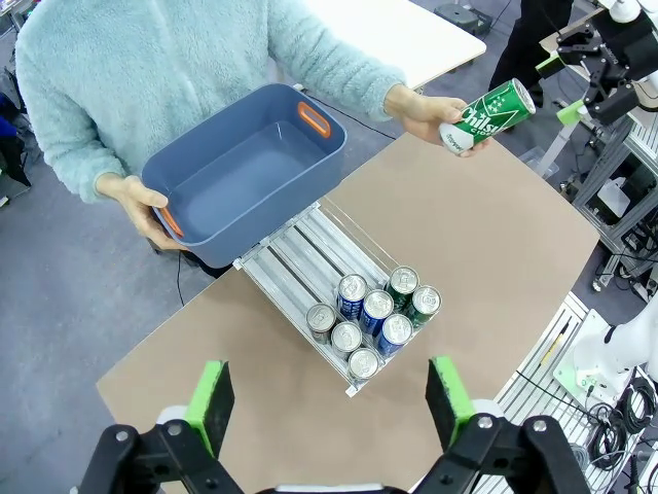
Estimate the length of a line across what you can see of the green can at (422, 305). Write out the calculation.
True span ≈ 5.0 cm
Edge pixels: (412, 296), (433, 316)
Span in the image = √((433 - 412)² + (316 - 296)²) = 29 px
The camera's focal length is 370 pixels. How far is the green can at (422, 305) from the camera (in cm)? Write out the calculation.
Distance = focal length · true span / span in the image = 370 · 5.0 / 29 = 63.8 cm
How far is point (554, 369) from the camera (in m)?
0.819
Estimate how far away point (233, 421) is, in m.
0.659
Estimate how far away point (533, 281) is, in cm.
78.3
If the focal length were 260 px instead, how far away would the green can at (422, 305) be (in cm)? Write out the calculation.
Distance = focal length · true span / span in the image = 260 · 5.0 / 29 = 44.8 cm
